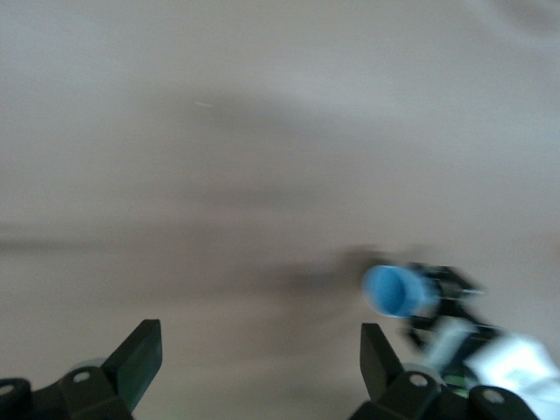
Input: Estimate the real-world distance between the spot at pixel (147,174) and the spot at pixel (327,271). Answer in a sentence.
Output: From the spot at pixel (147,174) to the spot at pixel (327,271) it is 324 millimeters.
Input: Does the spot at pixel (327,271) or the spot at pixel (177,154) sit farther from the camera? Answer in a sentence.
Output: Between the spot at pixel (327,271) and the spot at pixel (177,154), the more distant from the lens is the spot at pixel (327,271).
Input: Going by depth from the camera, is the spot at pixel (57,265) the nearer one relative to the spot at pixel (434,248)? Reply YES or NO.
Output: YES
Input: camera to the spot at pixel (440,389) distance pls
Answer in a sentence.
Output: From the lens, the spot at pixel (440,389) is about 104 millimeters away.
